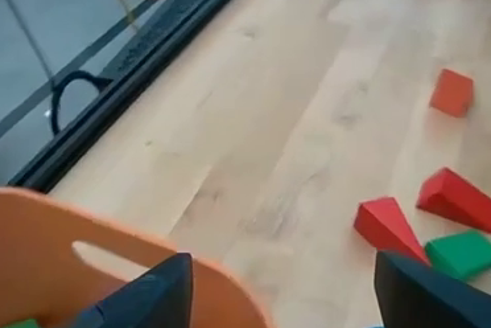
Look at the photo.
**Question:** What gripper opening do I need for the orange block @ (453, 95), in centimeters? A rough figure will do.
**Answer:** Maybe 3 cm.

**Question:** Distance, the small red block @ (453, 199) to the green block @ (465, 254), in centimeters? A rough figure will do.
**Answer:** That's roughly 5 cm.

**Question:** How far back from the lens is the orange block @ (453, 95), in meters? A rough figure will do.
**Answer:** I'd estimate 0.39 m.

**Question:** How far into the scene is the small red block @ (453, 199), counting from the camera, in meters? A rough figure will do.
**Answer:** Somewhere near 0.32 m.

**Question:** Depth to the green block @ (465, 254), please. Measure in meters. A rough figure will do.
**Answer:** 0.29 m.

